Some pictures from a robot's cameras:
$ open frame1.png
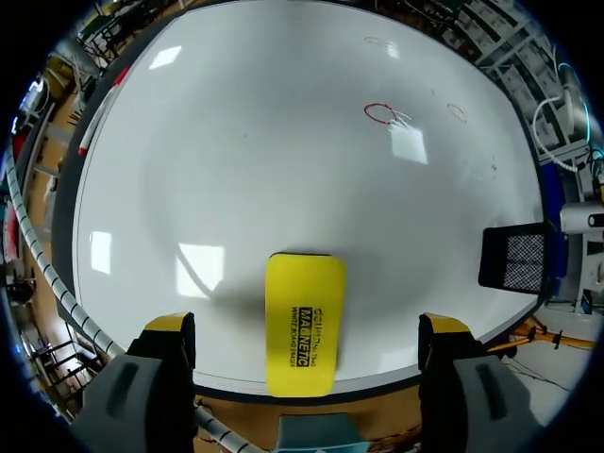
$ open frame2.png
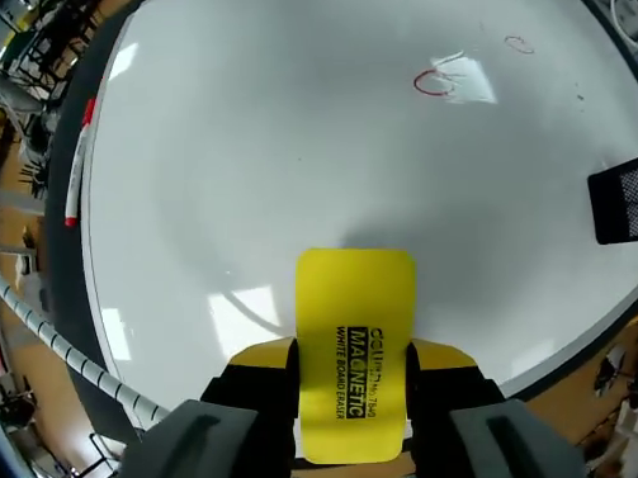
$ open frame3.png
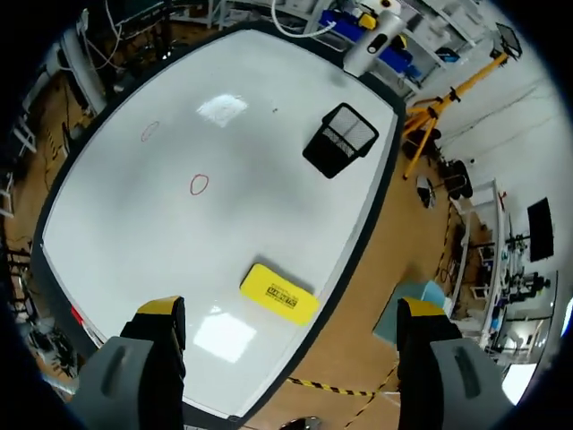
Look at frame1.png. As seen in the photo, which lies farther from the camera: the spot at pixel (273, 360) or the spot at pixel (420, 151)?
spot at pixel (420, 151)
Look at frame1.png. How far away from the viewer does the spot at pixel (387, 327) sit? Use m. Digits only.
0.147
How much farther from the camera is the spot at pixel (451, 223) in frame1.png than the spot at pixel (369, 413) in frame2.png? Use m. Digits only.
0.071
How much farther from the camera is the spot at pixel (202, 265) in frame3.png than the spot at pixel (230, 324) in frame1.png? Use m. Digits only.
0.109
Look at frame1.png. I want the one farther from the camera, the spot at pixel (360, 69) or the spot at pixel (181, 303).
spot at pixel (360, 69)
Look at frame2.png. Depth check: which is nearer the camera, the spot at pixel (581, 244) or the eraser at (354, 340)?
eraser at (354, 340)
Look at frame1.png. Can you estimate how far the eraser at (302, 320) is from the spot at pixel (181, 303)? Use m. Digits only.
0.099
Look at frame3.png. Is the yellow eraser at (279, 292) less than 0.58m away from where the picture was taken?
Yes
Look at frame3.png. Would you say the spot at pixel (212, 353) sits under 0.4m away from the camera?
Yes
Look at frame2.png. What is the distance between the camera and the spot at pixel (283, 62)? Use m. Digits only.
0.187
